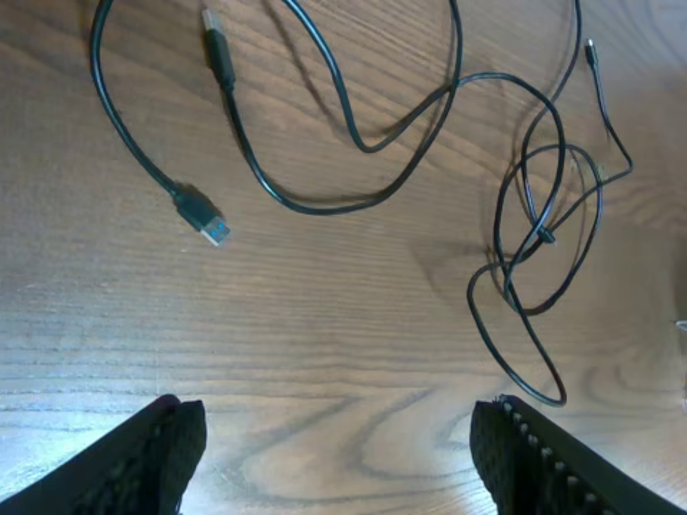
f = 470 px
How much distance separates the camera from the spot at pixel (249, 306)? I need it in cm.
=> Maybe 29.1cm.
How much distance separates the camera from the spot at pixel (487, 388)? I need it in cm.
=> Maybe 43.2cm.
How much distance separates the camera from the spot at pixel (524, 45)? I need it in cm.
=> Maybe 44.7cm.
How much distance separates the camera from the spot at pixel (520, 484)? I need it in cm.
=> Maybe 7.0cm.
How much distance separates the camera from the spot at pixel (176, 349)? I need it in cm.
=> Maybe 26.6cm.
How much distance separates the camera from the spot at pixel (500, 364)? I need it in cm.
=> Maybe 42.2cm.
